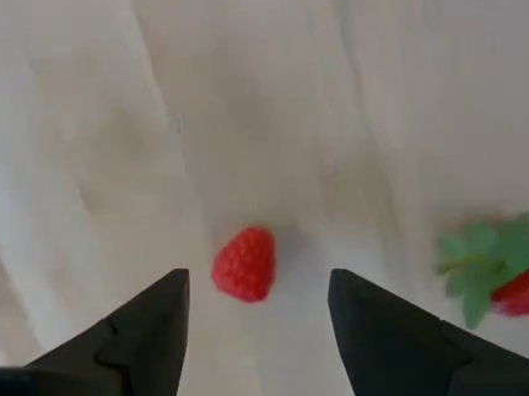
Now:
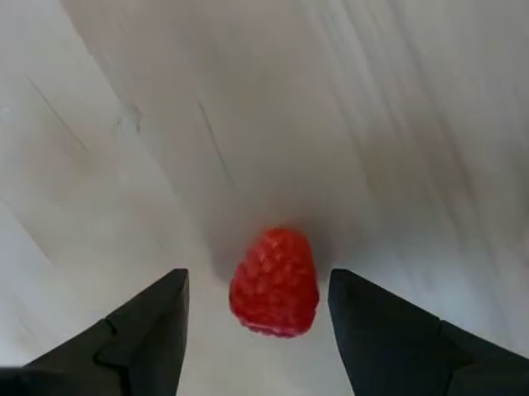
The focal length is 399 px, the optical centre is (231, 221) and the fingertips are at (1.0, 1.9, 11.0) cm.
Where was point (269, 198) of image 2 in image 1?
[256, 199]
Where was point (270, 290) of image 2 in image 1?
[241, 268]
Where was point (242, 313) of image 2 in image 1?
[219, 283]
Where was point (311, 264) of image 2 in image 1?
[272, 252]
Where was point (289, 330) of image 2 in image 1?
[254, 296]
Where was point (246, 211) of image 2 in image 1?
[239, 207]
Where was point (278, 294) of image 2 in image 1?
[246, 272]
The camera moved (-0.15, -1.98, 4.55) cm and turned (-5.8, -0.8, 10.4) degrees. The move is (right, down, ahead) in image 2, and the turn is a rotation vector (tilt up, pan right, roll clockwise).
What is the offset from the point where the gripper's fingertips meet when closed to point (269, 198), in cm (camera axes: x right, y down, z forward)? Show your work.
Same point in image 1: (256, 199)
Lens distortion: small
Without the rotation = (256, 199) rotated by (5.8, 0.8, -10.4) degrees = (254, 154)
Shift in y = 154 − 198 = -44 px
Pixels from centre = 154 − 221 = -67 px
Depth = (focal length × move down − pixels from centre × move ahead) / shift = (399 × (-1.98) − (-67) × 4.55) / (-44) = (-790.02 − (-304.85)) / (-44) = -485.17 / (-44) = 11.0 cm
Right of the camera = (x − centre x) × depth / focal length = (269 − 231) × 11.0 / 399 = 1.0 cm
Down from the camera = (y − centre y) × depth / focal length = (198 − 221) × 11.0 / 399 = -0.6 cm
From the fingertips = (right, down, depth) − fingertips = (1.0, -0.6, 11.0) − (1.0, 1.9, 11.0) = (0.0, -2.5, 0.0) cm
Between the fingers? no
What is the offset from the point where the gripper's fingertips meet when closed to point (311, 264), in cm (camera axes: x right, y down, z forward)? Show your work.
Same point in image 1: (272, 252)
Lens distortion: small
Without the rotation = (272, 252) rotated by (5.8, 0.8, -10.4) degrees = (279, 203)
Shift in y = 203 − 264 = -61 px
Pixels from centre = 203 − 221 = -18 px
Depth = (focal length × move down − pixels from centre × move ahead) / shift = (399 × (-1.98) − (-18) × 4.55) / (-61) = (-790.02 − (-81.9)) / (-61) = -708.12 / (-61) = 11.6 cm
Right of the camera = (x − centre x) × depth / focal length = (311 − 231) × 11.6 / 399 = 2.3 cm
Down from the camera = (y − centre y) × depth / focal length = (264 − 221) × 11.6 / 399 = 1.3 cm
From the fingertips = (right, down, depth) − fingertips = (2.3, 1.3, 11.6) − (1.0, 1.9, 11.0) = (1.3, -0.6, 0.6) cm
Between the fingers? maybe
